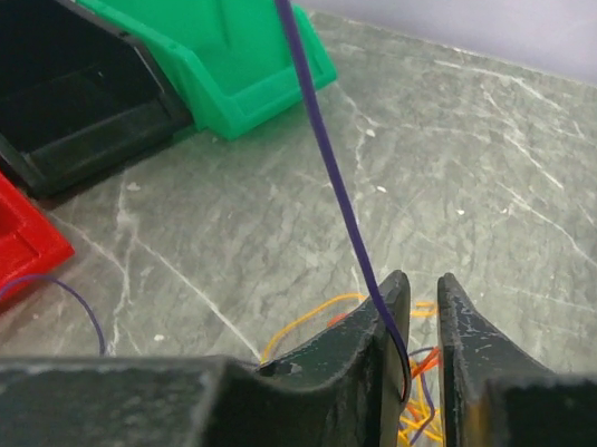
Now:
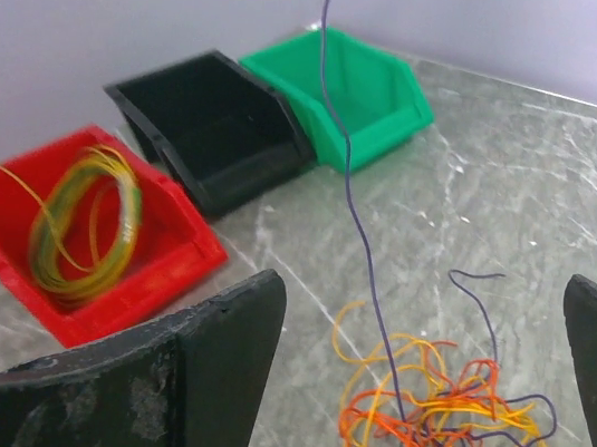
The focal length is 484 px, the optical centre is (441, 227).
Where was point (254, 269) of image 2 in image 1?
[116, 263]
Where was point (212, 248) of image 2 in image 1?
[48, 240]
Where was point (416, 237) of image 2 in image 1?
[325, 213]
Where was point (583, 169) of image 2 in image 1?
[506, 130]
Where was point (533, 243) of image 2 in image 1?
[461, 212]
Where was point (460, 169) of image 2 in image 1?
[371, 133]
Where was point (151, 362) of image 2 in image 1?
on the gripper
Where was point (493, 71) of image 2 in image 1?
[399, 28]
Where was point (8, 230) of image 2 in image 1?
out of view
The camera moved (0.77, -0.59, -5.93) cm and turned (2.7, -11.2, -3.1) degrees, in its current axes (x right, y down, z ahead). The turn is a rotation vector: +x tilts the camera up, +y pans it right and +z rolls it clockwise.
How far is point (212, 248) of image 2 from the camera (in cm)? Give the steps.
Match in image 1: (48, 240)
Lens distortion: too large to triangulate
Depth ≈ 37.6 cm
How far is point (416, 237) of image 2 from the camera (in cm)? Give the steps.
Match in image 1: (325, 213)
Lens distortion: small
Corrected for the turn = (325, 213) rotated by (-2.7, 11.2, 3.1) degrees = (422, 232)
Shift in x = 422 - 416 = 6 px, too small to triangulate
Depth ≈ 43.8 cm
